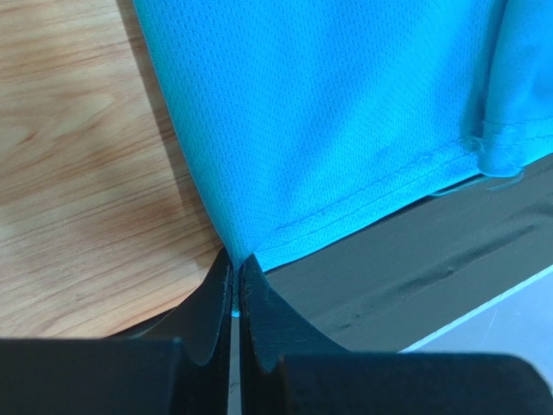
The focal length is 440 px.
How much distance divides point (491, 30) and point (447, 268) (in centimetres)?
12.6

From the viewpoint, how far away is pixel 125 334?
0.487ft

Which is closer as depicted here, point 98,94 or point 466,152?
point 98,94

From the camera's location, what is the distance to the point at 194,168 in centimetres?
12.0

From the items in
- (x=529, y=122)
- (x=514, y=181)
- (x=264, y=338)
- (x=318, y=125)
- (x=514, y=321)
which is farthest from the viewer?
(x=514, y=321)

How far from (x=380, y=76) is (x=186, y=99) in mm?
62

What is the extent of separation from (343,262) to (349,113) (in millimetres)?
74

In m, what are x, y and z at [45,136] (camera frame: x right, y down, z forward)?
(-0.054, -0.016, 0.096)

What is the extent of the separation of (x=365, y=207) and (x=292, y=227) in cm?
3.2

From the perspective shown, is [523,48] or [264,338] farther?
[523,48]

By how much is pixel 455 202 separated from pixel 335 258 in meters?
0.066

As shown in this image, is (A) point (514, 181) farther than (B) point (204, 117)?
Yes

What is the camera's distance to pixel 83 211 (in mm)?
113

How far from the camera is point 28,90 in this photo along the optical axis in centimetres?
8.9

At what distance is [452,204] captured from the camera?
20.6 centimetres

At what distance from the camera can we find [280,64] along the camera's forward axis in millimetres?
115

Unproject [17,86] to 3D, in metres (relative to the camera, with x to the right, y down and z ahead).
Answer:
(-0.055, -0.026, 0.087)

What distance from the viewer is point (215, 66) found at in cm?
10.4

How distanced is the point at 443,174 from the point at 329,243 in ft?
0.175

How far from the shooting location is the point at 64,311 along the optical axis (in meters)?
0.129

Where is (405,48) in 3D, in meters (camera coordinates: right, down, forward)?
(0.038, -0.048, 0.133)

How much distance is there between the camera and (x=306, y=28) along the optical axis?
113 millimetres

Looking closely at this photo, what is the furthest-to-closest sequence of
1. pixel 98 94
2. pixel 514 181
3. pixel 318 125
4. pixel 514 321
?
1. pixel 514 321
2. pixel 514 181
3. pixel 318 125
4. pixel 98 94
